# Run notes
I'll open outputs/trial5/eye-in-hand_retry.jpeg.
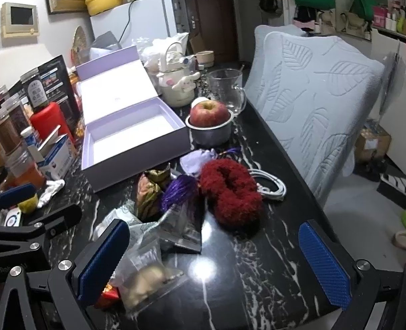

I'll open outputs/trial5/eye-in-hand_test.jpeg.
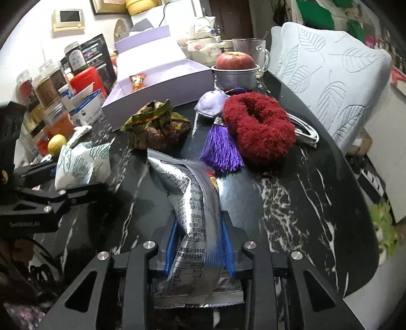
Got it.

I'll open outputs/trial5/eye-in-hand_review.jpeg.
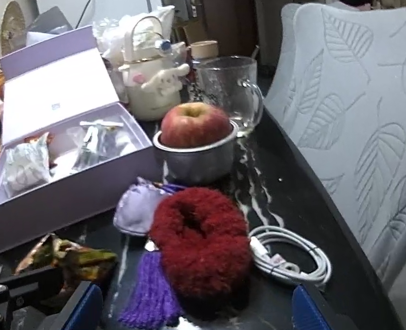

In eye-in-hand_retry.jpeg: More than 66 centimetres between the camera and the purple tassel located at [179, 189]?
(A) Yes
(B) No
B
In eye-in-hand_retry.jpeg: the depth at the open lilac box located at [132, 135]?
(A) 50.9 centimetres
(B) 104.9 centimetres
A
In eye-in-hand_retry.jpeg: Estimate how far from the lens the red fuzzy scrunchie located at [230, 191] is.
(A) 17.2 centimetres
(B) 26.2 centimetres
B
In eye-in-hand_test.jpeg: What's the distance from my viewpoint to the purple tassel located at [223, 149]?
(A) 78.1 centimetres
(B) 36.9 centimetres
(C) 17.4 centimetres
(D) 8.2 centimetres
C
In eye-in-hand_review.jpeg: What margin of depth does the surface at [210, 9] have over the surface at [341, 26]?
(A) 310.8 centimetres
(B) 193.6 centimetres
A
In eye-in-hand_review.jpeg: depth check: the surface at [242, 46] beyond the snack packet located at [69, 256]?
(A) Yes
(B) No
A
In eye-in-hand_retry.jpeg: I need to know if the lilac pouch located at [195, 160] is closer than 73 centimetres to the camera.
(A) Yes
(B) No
A
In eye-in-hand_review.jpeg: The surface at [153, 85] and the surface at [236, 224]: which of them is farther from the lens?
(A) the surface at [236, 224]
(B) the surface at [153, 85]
B
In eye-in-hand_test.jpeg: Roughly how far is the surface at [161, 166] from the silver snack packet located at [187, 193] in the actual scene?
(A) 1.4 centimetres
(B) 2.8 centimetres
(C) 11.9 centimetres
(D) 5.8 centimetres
B
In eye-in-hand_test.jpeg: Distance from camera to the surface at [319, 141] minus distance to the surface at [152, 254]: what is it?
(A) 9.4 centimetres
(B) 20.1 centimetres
A
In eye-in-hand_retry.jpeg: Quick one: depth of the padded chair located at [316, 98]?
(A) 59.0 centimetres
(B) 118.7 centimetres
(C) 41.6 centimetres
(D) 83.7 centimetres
C
